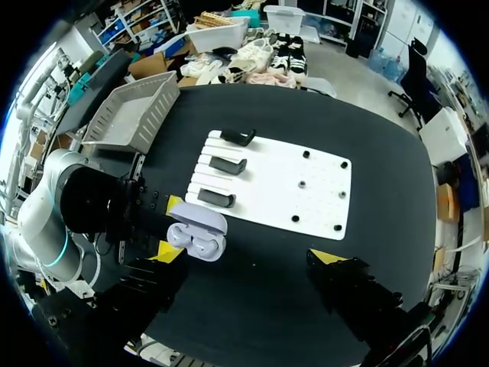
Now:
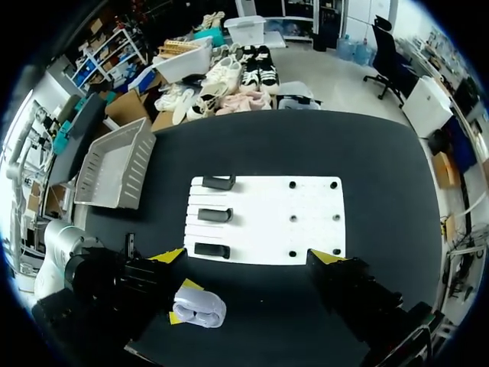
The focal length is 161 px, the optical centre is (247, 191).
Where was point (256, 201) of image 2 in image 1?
[269, 161]
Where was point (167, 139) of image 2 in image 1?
[191, 95]
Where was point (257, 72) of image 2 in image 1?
[287, 58]
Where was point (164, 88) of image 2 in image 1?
[191, 57]
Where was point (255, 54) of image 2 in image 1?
[289, 42]
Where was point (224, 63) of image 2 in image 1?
[257, 44]
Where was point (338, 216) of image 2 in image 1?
[343, 194]
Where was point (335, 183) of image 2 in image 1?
[345, 164]
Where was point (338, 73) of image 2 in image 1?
[365, 82]
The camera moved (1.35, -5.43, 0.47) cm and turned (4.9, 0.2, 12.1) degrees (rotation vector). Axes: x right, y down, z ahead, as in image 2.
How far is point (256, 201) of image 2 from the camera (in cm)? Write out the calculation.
Match in image 1: (269, 161)
Lens distortion: small
Without the rotation = (269, 161) rotated by (-4.9, -0.2, -12.1) degrees = (263, 171)
Parallax in y = 171 - 201 = -30 px
Pixels from centre = 171 - 191 = -20 px
Depth = (focal length * move down - pixels from centre * move ahead) / parallax = (161 * (-5.43) - (-20) * 0.47) / (-30) = (-874.23 - (-9.4)) / (-30) = -864.83 / (-30) = 28.8 cm
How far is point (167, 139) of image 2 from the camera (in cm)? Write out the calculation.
Match in image 1: (191, 95)
Lens distortion: too large to triangulate
Depth: about 38.9 cm
